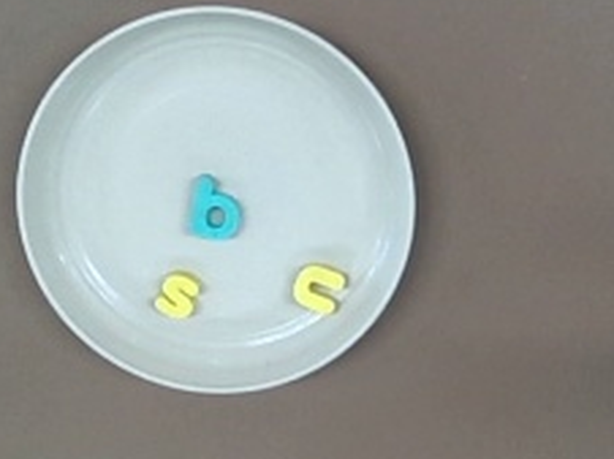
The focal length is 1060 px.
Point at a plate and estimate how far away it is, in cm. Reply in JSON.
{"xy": [213, 169], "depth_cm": 54.1}
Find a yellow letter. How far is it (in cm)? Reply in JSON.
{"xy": [316, 278], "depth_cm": 55.1}
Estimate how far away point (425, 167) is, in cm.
54.3
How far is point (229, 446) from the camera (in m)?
0.585
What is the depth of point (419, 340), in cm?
56.7
